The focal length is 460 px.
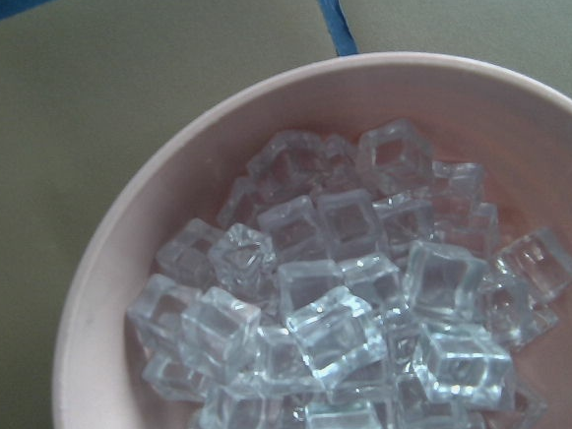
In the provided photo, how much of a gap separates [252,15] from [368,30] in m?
0.06

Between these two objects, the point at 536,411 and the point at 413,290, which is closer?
the point at 413,290

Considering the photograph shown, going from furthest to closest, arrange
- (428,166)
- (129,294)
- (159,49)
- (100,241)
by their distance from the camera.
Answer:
(159,49)
(428,166)
(129,294)
(100,241)

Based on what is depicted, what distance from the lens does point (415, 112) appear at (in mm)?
167

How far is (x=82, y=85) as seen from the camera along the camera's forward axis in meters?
0.22

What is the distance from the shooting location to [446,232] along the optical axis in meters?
0.18

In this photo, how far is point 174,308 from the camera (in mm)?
170

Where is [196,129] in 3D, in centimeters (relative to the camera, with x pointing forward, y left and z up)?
(12.6, 2.5, 2.4)

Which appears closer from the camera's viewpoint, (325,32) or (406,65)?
(406,65)

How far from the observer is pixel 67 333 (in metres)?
0.13

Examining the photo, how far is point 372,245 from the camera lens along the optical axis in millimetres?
176

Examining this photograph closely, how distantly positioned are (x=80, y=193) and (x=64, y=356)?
0.11m

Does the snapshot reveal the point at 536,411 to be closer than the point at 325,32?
Yes

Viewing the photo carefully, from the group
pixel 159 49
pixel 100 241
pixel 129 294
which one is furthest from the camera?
pixel 159 49

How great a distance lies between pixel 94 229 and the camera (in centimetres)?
22.3

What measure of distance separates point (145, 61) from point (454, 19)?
0.508 feet

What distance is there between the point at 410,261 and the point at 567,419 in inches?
3.93

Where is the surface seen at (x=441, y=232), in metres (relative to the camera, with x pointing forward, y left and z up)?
(0.183, -0.062, -0.007)

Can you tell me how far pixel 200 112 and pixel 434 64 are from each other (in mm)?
126

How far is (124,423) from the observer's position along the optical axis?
0.533ft

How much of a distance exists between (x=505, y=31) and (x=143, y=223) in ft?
0.66

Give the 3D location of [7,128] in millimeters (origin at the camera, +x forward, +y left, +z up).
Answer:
(218, 134, 41)

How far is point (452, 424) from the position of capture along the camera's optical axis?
179 mm
